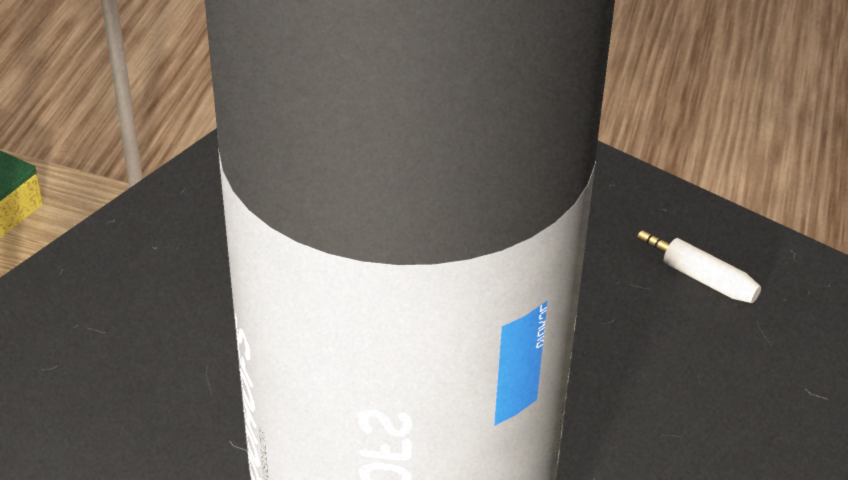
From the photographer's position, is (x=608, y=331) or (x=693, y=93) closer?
(x=608, y=331)

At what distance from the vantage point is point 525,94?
28.9 centimetres

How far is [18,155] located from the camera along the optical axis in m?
1.064

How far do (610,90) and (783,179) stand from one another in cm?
15.8

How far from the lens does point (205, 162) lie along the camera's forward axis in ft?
1.903

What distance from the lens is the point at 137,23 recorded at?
3.954 ft

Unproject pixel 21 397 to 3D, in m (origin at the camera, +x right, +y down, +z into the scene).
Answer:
(-0.134, 0.052, 0.487)

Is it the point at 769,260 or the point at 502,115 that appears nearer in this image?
the point at 502,115

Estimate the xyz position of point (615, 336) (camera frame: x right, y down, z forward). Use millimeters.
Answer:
(67, 34, 513)

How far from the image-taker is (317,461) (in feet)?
1.191

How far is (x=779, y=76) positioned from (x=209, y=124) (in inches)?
17.73

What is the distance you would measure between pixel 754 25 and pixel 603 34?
37.67 inches

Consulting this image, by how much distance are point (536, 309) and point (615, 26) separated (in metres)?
0.909

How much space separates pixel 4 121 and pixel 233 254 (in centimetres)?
81.1

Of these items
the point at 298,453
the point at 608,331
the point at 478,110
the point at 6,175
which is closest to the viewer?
the point at 478,110

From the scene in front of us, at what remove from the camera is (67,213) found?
1.018 m

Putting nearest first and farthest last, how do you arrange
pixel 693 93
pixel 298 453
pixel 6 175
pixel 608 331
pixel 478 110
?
pixel 478 110 → pixel 298 453 → pixel 608 331 → pixel 6 175 → pixel 693 93

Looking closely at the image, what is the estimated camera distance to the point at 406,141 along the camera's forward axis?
0.289 meters

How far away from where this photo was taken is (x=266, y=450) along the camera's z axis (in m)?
0.379

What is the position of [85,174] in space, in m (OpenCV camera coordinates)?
(-0.242, -0.047, 1.050)

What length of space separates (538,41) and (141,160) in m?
0.824

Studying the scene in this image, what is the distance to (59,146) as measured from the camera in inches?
42.67

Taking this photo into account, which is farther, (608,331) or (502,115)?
(608,331)
